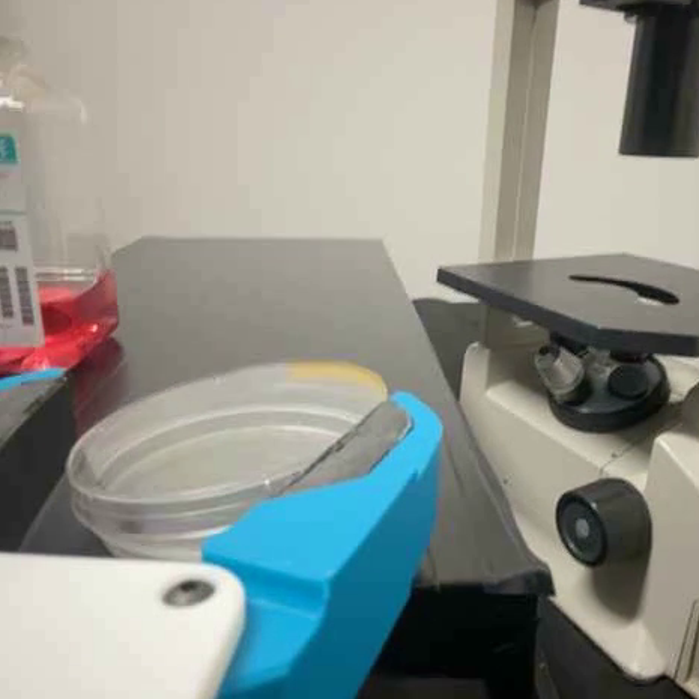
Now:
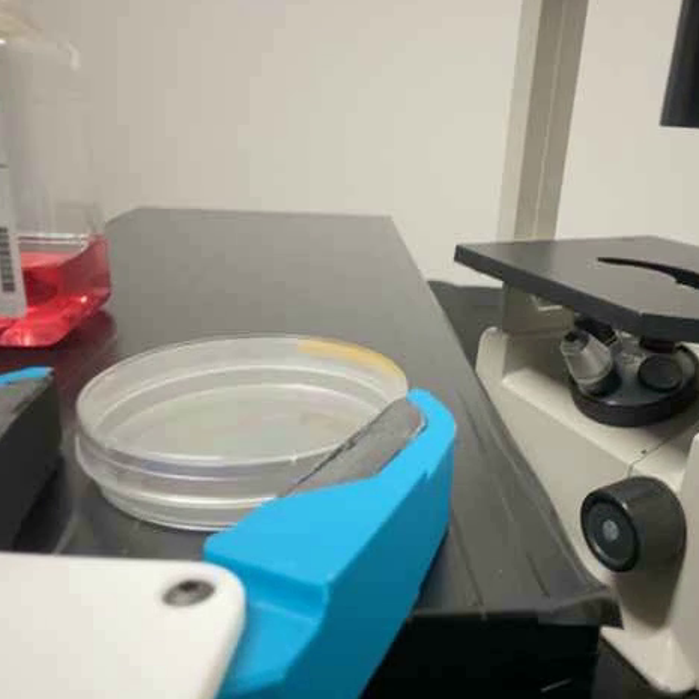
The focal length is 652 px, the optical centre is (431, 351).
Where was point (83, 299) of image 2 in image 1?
[94, 328]
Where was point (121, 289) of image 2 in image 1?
[127, 319]
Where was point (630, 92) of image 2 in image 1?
[612, 112]
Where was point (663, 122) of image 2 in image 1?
[621, 152]
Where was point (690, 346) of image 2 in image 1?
[656, 356]
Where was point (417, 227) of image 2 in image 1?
[410, 246]
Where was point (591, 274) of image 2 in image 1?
[559, 292]
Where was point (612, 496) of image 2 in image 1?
[583, 496]
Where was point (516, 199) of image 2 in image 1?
[495, 222]
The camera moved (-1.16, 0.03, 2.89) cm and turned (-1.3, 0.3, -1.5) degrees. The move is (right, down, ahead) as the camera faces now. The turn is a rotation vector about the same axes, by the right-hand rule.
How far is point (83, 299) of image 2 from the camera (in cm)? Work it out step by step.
Match in image 1: (94, 328)
Lens distortion: small
With the camera's turn undone = (94, 328) rotated by (1.3, -0.3, 1.5) degrees = (90, 304)
Parallax in x = 90 - 83 = 7 px, too small to triangulate
Estimated depth: about 29.6 cm
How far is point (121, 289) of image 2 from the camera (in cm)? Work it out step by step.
Match in image 1: (127, 319)
Lens distortion: small
With the camera's turn undone = (127, 319) rotated by (1.3, -0.3, 1.5) degrees = (124, 296)
Parallax in y = 296 - 289 = 7 px, too small to triangulate
Estimated depth: about 35.9 cm
